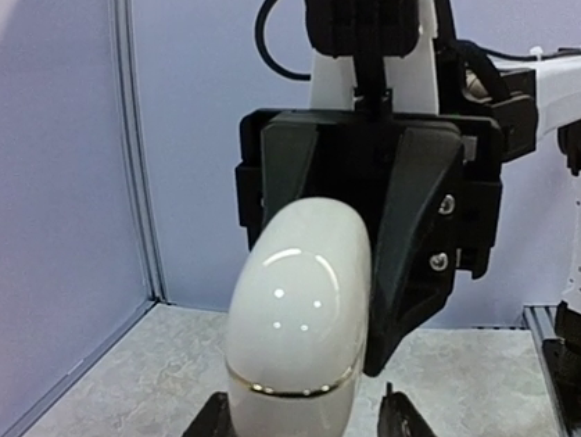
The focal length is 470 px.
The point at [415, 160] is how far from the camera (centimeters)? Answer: 13.8
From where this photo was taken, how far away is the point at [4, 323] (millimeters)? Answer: 583
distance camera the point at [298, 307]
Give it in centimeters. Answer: 7.3
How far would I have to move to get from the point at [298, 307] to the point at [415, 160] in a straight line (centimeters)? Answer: 8.1
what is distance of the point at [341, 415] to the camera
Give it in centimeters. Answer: 7.7
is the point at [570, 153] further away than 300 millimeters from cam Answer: Yes
